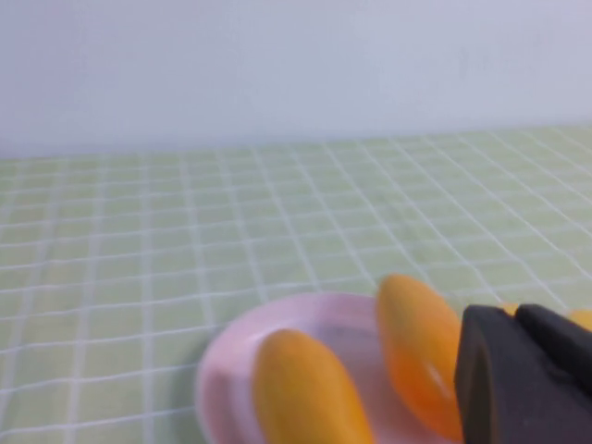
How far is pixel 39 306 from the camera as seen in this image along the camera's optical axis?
445mm

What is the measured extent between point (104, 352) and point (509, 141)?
564 mm

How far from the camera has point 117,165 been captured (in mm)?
664

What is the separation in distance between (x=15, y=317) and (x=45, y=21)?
1.106 ft

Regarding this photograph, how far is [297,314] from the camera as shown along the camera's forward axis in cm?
42.1

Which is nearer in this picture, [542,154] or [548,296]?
[548,296]

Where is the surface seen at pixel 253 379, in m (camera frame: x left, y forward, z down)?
(0.022, 0.322, 0.083)

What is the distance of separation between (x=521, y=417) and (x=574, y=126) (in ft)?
2.641

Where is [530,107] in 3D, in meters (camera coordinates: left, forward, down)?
(-0.316, 0.754, -0.169)

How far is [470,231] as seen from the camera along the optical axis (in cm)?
53.7

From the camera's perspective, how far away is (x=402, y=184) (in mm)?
621

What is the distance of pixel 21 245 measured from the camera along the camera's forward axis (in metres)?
0.519

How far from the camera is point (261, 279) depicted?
47.4 centimetres

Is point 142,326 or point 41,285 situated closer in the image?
point 142,326

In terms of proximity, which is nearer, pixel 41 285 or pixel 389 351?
pixel 389 351

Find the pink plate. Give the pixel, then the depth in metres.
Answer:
[232,369], 0.381 metres

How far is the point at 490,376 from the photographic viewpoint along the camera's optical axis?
83mm

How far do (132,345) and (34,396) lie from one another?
0.230ft
